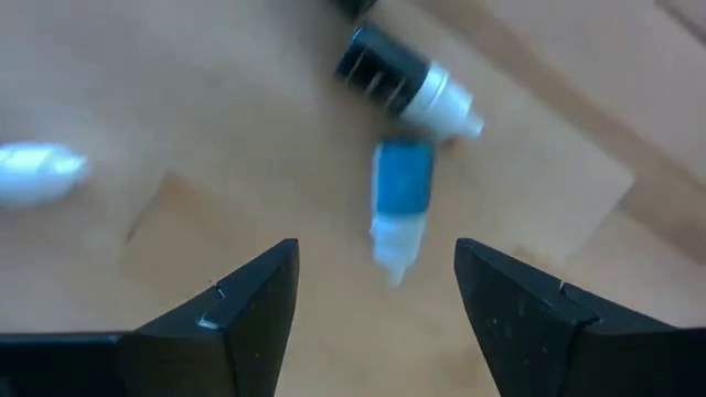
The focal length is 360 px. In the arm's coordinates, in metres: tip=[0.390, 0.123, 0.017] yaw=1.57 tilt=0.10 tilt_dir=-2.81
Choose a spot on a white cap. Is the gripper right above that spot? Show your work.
White cap: at (441, 104)
Going straight down, the gripper lands at: (385, 244)
Offset right in the image ≈ 0.016 m
Offset up in the image ≈ 0.045 m
Image right, in the arm's axes = (cos(yaw), sin(yaw)) = (cos(1.57), sin(1.57)) = (0.001, 1.000)
Image up, in the arm's axes = (-sin(yaw), cos(yaw)) = (-1.000, 0.001)
Move = offset right · image right + offset up · image up = 0.016 · (0.001, 1.000) + 0.045 · (-1.000, 0.001) = (-0.045, 0.016) m
Goal = tip + move = (0.390, 0.123) + (-0.045, 0.016) = (0.345, 0.139) m
Distance to move = √((-0.045)² + 0.016²) = 0.048 m
Lined up (within 0.02 m)? 0.048 ≥ 0.02, so no
